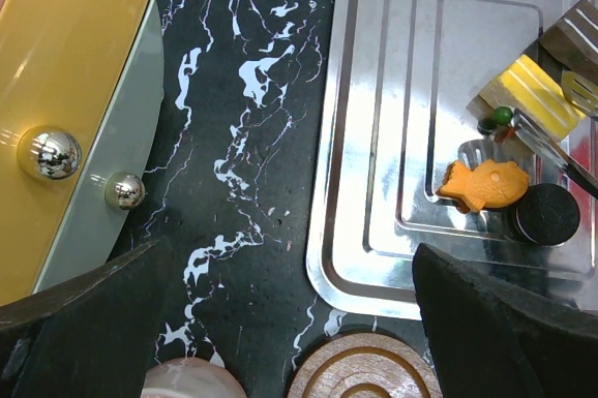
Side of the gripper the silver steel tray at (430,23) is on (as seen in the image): right
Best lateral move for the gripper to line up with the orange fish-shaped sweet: right.
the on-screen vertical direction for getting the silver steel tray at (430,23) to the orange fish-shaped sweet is down
